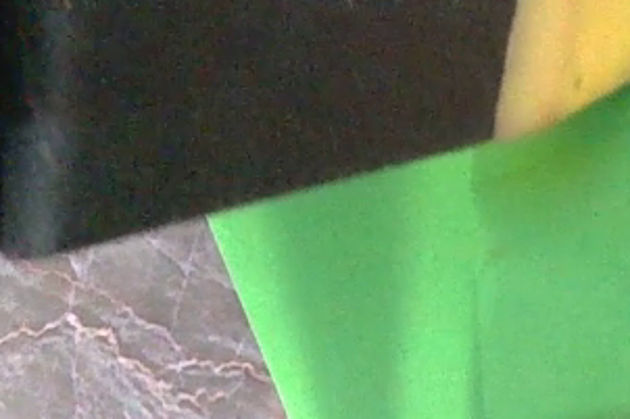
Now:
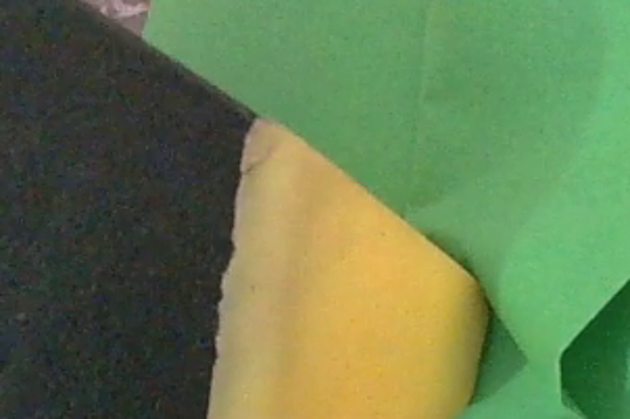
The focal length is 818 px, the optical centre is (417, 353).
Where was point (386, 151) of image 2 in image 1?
out of view
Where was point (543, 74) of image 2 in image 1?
out of view
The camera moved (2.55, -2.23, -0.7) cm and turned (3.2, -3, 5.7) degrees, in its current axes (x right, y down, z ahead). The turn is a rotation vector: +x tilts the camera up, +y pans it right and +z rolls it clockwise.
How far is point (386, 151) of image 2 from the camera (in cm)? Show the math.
Match in image 1: out of view, so can't triangulate
Depth ≈ 10.4 cm
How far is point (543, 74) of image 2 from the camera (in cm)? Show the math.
Match in image 1: out of view, so can't triangulate
Depth ≈ 9.1 cm
